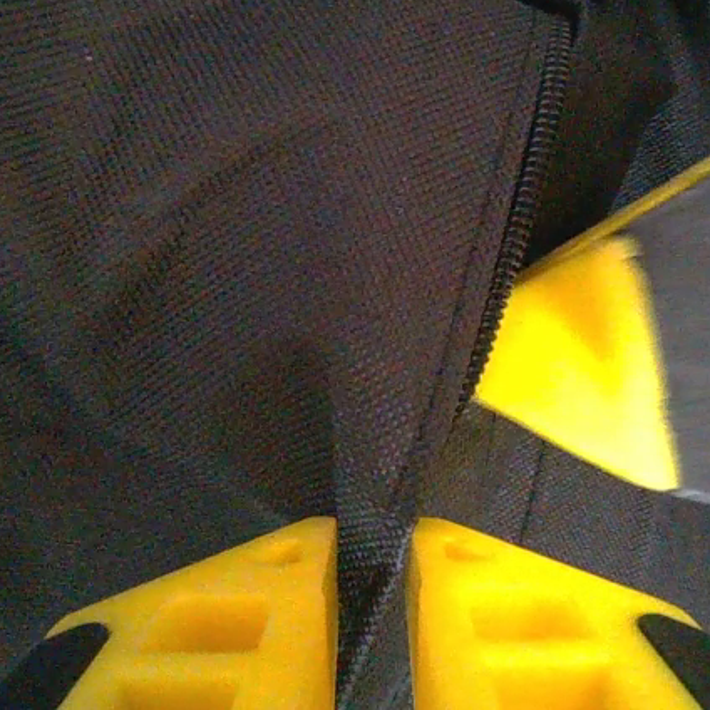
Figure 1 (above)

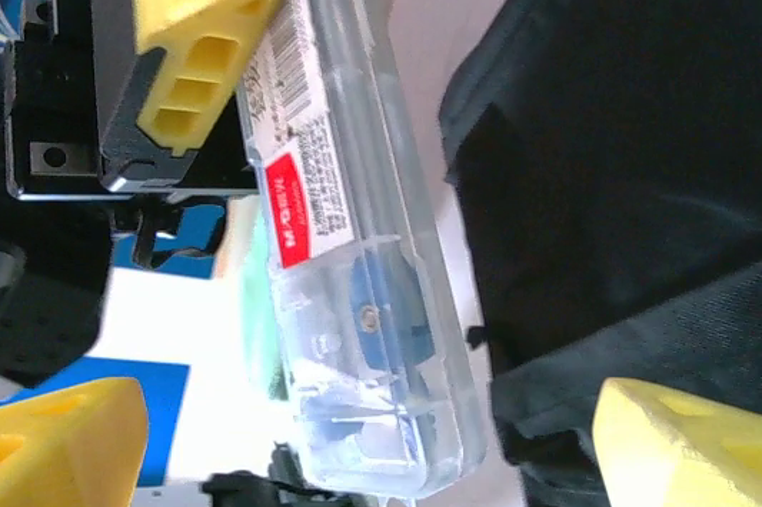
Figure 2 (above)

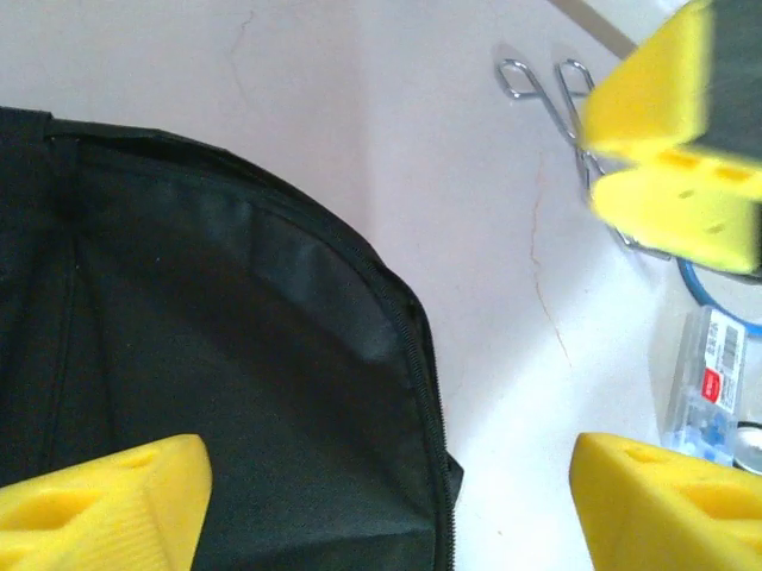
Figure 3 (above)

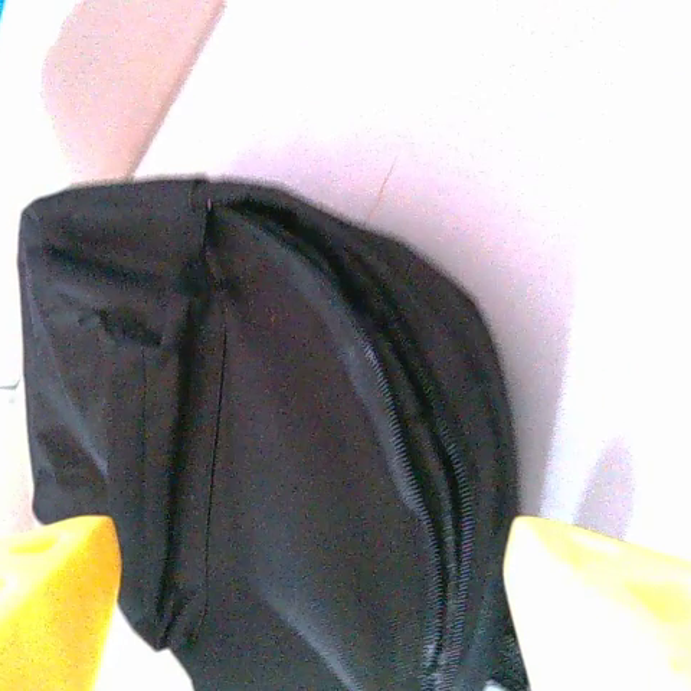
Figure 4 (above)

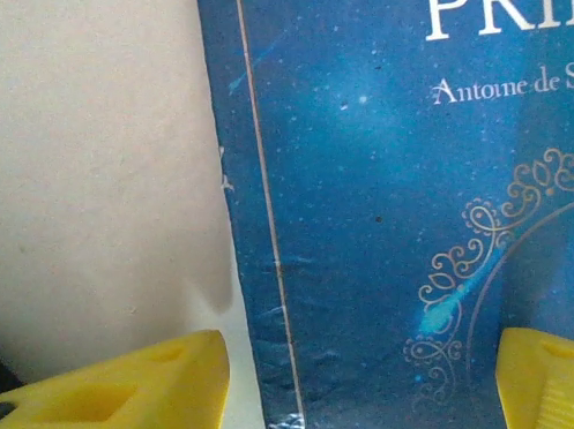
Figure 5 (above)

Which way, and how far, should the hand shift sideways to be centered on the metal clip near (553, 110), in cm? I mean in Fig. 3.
right 15.3 centimeters
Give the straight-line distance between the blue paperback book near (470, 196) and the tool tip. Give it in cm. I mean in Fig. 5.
around 3.9 centimeters
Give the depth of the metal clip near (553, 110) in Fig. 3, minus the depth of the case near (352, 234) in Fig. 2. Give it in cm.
32.2 centimeters
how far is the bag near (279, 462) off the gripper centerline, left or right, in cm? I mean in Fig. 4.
left 1.5 centimeters
